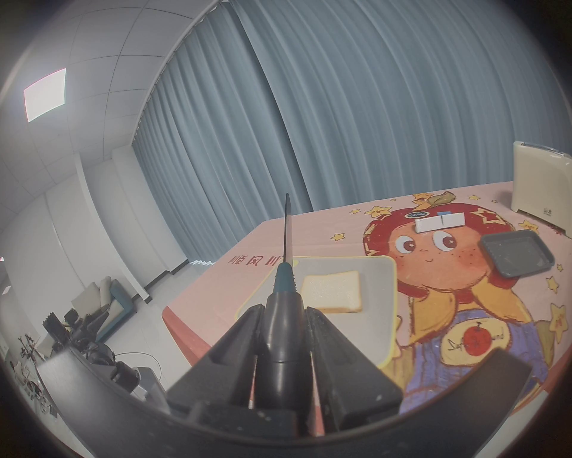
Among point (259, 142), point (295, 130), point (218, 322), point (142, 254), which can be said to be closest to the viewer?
point (218, 322)

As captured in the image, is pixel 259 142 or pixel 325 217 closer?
pixel 325 217

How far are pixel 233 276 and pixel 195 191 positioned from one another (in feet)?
5.803

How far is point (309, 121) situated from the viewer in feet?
2.899

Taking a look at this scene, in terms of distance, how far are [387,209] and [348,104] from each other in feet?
2.450

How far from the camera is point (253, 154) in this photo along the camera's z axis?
1.177 m

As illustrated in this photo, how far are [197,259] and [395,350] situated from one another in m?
3.221

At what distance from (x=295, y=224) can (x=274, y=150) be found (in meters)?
0.756

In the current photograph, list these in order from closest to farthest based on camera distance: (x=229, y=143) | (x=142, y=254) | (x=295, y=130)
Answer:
(x=295, y=130)
(x=229, y=143)
(x=142, y=254)

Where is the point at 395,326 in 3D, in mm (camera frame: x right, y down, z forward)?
(133, 118, 143)

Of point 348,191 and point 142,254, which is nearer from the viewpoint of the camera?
point 348,191

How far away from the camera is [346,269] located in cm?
27.0

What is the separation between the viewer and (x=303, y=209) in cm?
118.5

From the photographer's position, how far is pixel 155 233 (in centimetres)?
256.2

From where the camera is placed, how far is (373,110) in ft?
2.275

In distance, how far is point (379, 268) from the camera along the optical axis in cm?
23.7

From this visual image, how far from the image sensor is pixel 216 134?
119.9cm

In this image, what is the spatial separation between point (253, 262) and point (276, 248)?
8.1cm

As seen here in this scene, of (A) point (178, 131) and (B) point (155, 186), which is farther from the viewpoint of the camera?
(B) point (155, 186)

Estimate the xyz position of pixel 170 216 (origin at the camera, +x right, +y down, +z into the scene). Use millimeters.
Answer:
(-2128, -234, 2456)

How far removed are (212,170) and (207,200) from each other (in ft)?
1.344

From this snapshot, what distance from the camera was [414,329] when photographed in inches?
5.03

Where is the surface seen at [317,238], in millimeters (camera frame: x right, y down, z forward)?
(88, 25, 425)
